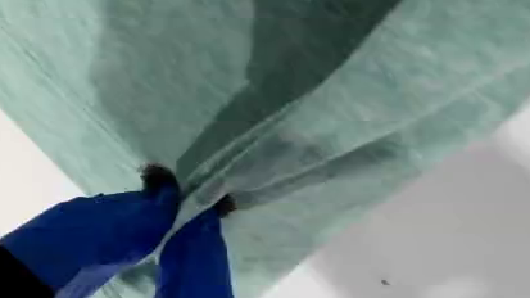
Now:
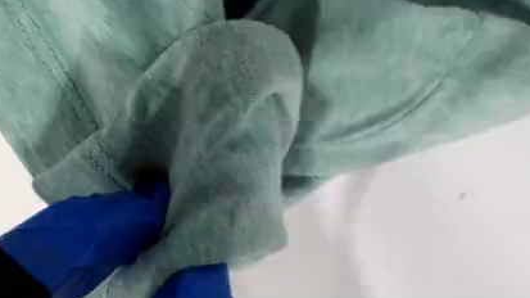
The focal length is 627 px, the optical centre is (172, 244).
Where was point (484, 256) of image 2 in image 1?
out of view
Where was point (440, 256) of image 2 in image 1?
out of view
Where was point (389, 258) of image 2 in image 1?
out of view
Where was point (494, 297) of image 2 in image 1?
out of view
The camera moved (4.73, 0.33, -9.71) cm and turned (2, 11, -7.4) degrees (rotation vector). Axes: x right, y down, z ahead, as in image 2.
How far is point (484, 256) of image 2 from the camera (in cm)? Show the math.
In image 1: out of view, so can't triangulate
Depth: about 20.4 cm
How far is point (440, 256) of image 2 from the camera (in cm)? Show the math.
In image 1: out of view, so can't triangulate
Depth: about 20.9 cm
